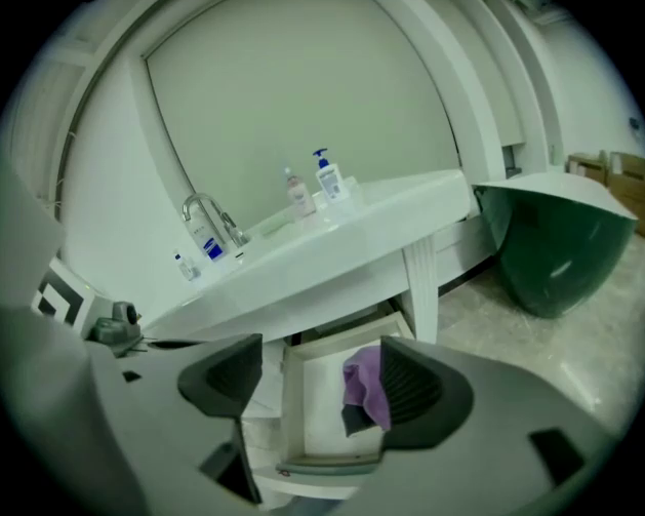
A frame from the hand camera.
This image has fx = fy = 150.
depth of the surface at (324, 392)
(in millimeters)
244 millimeters
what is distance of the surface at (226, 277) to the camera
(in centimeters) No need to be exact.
15 centimeters
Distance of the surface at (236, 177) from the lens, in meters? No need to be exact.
0.65 meters
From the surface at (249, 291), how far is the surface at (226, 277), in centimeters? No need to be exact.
3 centimeters
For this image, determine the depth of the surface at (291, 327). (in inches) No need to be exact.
9 inches
